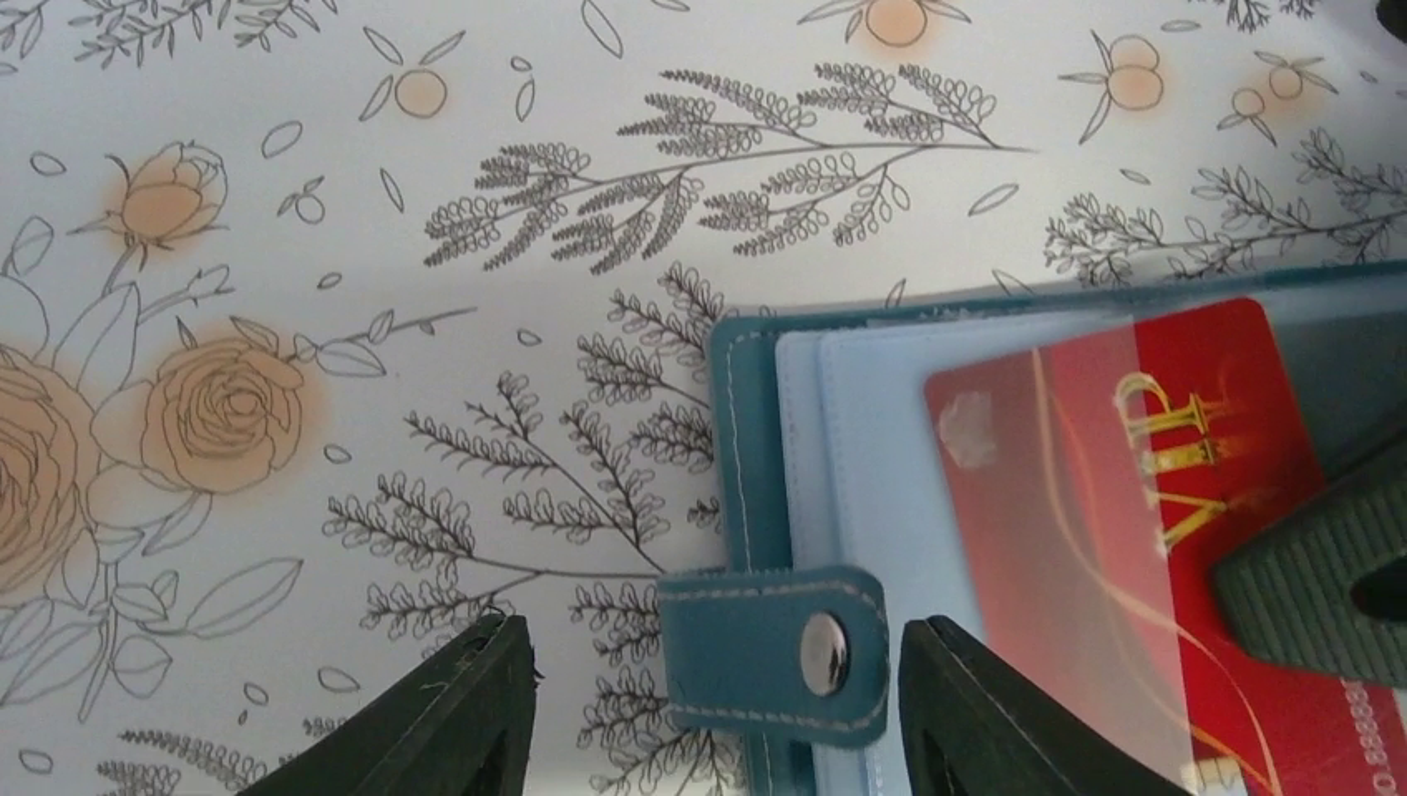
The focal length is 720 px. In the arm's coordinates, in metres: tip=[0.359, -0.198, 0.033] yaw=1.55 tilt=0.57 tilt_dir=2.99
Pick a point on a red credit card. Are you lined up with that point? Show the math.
Red credit card: at (1125, 448)
Going straight down, the gripper lands at: (716, 643)
Error right in the picture ≈ 0.066 m
Error up in the picture ≈ 0.027 m
Picture right, in the arm's axes = (cos(yaw), sin(yaw)) = (cos(1.55), sin(1.55)) = (0.021, 1.000)
Picture up, in the arm's axes = (-sin(yaw), cos(yaw)) = (-1.000, 0.021)
Move = error right × picture right + error up × picture up = 0.066 × (0.021, 1.000) + 0.027 × (-1.000, 0.021) = (-0.026, 0.067) m
New position = tip + move = (0.359, -0.198) + (-0.026, 0.067) = (0.333, -0.131) m
Distance to move = √((-0.026)² + 0.067²) = 0.072 m
Lined up (within 0.02 m)? 0.072 ≥ 0.02, so no
